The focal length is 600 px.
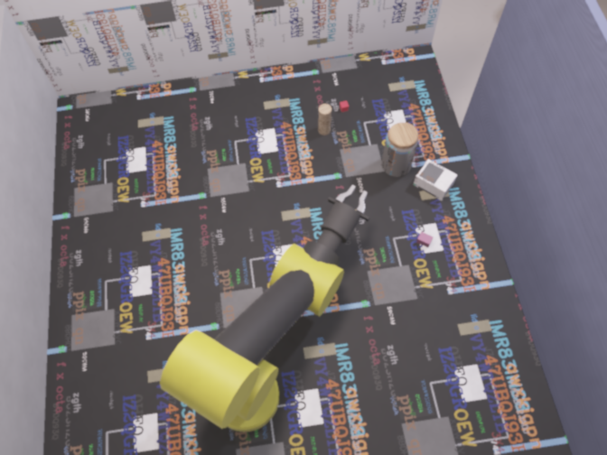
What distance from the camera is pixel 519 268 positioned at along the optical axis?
175.0 centimetres

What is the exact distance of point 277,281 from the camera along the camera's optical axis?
45.18 inches

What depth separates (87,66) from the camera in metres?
1.547

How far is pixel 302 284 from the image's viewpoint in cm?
113.9

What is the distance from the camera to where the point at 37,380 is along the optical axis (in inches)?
47.66

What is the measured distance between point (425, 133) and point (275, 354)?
678 mm

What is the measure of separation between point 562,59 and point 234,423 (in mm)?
1056

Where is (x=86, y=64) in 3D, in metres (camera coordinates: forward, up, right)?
(1.540, 0.426, -0.568)

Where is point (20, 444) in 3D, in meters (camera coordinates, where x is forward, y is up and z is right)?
(1.094, -0.405, -0.528)

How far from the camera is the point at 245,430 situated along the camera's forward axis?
3.877 feet

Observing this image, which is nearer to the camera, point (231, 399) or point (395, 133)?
point (231, 399)

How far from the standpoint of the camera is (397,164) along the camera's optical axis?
55.75 inches

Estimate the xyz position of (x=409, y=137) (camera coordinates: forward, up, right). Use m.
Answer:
(1.362, 0.203, 0.239)

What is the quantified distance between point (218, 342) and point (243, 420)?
30.4 cm

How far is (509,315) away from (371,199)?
0.403 m

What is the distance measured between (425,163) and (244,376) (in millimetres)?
765

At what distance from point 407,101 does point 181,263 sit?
0.719 metres

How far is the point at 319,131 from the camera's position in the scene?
1528 mm

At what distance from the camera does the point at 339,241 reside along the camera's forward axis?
1236 mm

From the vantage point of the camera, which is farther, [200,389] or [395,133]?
[395,133]
